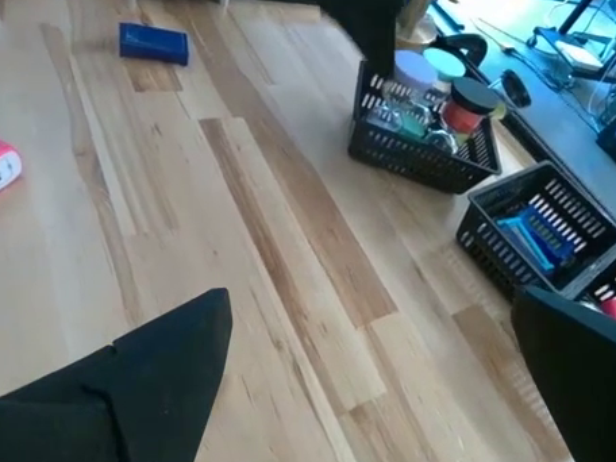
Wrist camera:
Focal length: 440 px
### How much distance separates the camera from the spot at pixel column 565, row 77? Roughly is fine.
about 289 cm

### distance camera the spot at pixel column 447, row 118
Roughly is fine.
about 40 cm

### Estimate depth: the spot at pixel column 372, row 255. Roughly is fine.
about 37 cm

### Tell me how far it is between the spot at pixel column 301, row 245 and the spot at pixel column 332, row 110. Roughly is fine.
about 19 cm

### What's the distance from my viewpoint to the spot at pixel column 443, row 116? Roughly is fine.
about 41 cm

